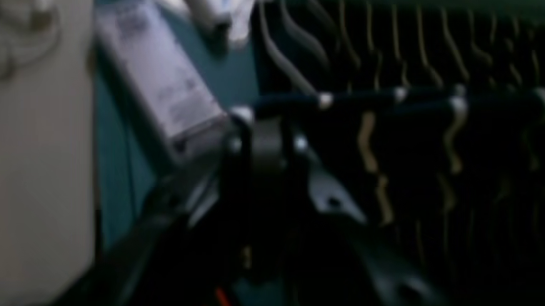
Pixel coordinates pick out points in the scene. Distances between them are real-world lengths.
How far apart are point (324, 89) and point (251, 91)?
61mm

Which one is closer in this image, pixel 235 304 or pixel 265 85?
pixel 235 304

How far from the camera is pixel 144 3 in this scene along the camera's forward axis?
289mm

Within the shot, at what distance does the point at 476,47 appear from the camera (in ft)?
1.218

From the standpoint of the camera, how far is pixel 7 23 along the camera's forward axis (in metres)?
0.275

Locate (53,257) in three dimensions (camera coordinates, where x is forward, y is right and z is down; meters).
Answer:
(0.240, -0.140, 0.068)

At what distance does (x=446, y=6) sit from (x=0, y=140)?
0.395m

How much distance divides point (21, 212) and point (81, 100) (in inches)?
3.36

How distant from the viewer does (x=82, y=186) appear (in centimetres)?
25.7

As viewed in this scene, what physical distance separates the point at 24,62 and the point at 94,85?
0.050m

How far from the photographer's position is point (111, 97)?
0.911ft

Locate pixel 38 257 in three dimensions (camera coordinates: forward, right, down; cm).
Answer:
(23.8, -14.9, 6.7)

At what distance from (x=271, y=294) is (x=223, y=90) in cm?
15.7

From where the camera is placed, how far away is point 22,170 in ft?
0.819

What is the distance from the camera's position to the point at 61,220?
9.74 inches

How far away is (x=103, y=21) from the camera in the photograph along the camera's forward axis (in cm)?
27.8

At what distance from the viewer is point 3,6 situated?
27.7cm

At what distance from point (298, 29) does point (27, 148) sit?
0.224 metres

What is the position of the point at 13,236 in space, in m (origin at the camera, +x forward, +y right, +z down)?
(0.237, -0.164, 0.053)

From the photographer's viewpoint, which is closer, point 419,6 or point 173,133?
point 173,133

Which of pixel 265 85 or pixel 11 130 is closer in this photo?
pixel 11 130
